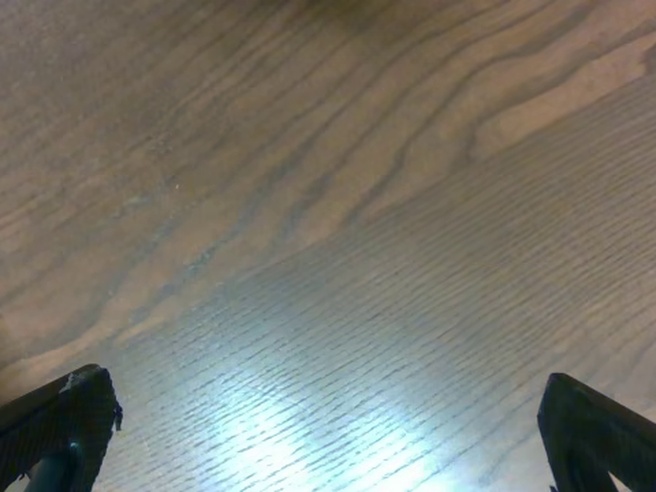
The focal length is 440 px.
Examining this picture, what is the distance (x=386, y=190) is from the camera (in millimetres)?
239

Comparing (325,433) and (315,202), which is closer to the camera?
(315,202)

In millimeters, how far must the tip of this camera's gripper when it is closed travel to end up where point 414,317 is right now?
165

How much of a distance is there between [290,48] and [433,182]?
102mm

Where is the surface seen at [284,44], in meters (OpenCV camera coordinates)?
(-0.022, -0.103, 0.225)

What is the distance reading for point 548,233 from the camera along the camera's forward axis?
0.25 meters

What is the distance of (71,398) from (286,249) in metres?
0.17

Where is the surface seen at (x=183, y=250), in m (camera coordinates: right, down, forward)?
(-0.078, 0.003, 0.240)

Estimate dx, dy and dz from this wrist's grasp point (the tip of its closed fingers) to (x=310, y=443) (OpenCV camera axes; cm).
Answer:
(-0.8, 8.2, 16.6)

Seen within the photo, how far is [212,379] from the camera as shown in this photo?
252mm

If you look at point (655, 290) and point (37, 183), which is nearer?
point (37, 183)

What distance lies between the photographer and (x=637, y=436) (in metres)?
0.07

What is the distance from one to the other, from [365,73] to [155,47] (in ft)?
0.35

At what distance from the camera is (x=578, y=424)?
8.0 cm

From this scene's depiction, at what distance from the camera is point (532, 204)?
0.24 metres

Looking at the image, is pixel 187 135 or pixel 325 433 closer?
pixel 187 135

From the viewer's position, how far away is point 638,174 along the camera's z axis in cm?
24.4

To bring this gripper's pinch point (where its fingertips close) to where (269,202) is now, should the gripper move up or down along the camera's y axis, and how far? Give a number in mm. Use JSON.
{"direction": "up", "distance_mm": 58}

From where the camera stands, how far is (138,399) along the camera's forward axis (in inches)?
9.92

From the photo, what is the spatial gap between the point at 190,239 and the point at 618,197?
23.6 centimetres

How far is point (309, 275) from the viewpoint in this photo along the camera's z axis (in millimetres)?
245

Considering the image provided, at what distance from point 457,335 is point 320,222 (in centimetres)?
10.2

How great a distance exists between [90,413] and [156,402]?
0.604 feet

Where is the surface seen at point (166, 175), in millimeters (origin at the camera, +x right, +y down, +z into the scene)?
(-86, -37, 233)

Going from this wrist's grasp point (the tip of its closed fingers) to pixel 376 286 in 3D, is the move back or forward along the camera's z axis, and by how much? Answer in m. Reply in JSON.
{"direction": "forward", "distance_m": 0.153}
